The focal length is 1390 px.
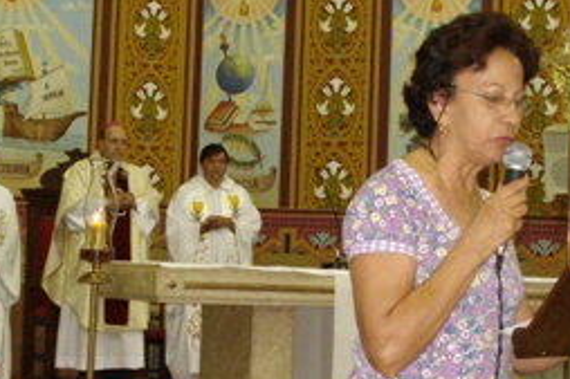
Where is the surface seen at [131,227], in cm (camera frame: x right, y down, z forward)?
(-112, 28, 1013)

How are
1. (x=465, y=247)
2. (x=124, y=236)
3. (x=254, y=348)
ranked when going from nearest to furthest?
(x=465, y=247) → (x=254, y=348) → (x=124, y=236)

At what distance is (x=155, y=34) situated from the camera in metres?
12.1

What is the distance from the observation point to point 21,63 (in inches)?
456

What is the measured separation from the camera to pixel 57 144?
38.3 ft

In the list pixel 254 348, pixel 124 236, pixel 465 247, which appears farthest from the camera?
pixel 124 236

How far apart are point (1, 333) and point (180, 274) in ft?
12.9

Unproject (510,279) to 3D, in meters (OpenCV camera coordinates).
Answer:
(0.43, 0.17, 2.62)

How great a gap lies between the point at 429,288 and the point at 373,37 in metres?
9.60

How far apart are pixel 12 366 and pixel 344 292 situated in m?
5.24

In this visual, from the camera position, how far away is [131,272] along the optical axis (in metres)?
6.47

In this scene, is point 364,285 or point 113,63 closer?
point 364,285

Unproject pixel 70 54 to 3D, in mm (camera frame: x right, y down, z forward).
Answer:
(-1812, -1139, 11758)

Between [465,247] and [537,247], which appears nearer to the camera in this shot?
[465,247]

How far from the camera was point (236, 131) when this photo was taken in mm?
11992

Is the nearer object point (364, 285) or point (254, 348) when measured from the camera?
point (364, 285)

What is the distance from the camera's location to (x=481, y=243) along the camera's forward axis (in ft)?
7.47

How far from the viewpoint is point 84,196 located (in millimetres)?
9752

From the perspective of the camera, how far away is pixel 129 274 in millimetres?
6491

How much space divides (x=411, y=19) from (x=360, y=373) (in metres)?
9.47

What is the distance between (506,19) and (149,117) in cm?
958

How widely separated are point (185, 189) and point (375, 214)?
26.5 ft

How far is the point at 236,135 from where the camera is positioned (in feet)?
39.3
